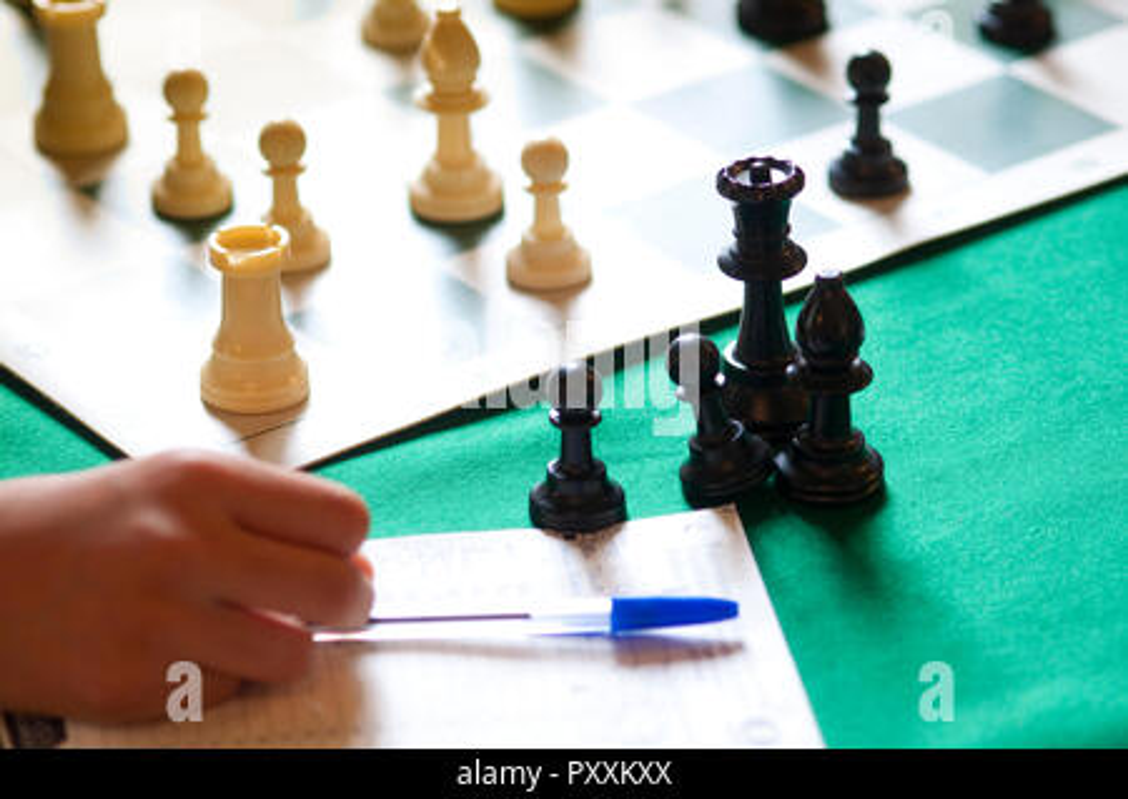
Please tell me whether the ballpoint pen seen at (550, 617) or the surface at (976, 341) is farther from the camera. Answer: The surface at (976, 341).
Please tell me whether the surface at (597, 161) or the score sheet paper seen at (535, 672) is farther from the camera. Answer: The surface at (597, 161).
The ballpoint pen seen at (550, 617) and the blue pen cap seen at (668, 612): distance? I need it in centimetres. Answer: 3.3 centimetres.
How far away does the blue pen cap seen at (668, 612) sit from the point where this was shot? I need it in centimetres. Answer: 78.1 centimetres.
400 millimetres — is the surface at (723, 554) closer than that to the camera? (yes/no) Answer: No.
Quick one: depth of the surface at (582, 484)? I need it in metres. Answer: 0.837 metres.
